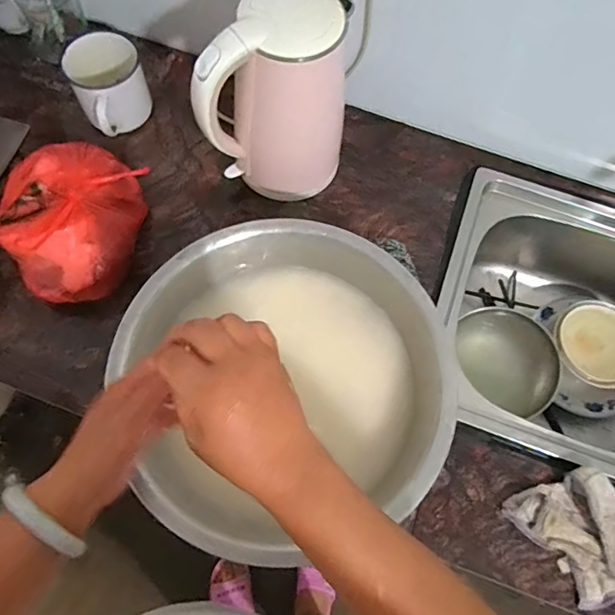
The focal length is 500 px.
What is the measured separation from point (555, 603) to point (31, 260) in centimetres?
72.7

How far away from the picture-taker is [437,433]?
1.691 feet

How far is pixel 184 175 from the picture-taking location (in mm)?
729

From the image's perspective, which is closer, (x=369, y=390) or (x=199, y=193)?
(x=369, y=390)

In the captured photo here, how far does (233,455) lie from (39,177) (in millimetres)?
483

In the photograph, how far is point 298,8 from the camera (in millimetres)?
523

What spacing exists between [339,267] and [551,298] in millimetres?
491

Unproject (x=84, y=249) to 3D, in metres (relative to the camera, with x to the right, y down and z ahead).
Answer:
(-0.264, -0.068, 0.590)

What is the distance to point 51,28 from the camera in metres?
0.745

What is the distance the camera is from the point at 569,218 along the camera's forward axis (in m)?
0.774

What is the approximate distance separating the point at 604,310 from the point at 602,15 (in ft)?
1.370

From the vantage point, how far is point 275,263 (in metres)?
0.622

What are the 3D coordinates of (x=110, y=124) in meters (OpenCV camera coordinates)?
(-0.276, -0.257, 0.699)

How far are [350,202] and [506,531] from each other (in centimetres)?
47.2

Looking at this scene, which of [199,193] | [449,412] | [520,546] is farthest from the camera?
[199,193]

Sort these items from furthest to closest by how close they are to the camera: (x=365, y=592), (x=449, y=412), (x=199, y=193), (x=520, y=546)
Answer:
(x=199, y=193), (x=520, y=546), (x=449, y=412), (x=365, y=592)

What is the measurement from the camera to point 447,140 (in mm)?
793

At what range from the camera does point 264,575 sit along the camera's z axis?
3.858 feet

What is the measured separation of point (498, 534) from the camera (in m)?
0.585

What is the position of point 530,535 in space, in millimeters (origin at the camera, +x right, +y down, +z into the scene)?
(259, 265, 580)

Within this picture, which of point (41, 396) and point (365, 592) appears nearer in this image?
point (365, 592)

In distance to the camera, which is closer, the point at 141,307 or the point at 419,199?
the point at 141,307

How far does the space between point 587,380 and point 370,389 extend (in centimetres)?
43.7
